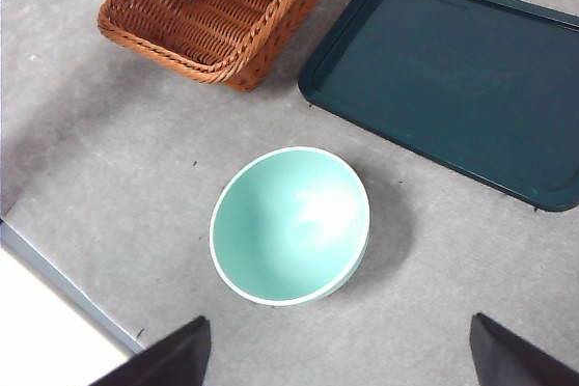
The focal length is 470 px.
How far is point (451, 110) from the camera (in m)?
0.388
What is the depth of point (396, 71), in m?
0.418
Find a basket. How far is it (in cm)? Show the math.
Location: (214, 17)
Edges: (100, 30), (296, 30)
Size in the image = 296 − 100 = 196 px
Real size ≈ 18.8 cm
Distance = focal length × real size ÷ size in the image = 470 × 18.8 ÷ 196 = 45.1 cm
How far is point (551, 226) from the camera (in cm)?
33.7
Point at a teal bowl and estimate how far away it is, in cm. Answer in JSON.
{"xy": [291, 224], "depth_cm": 38.6}
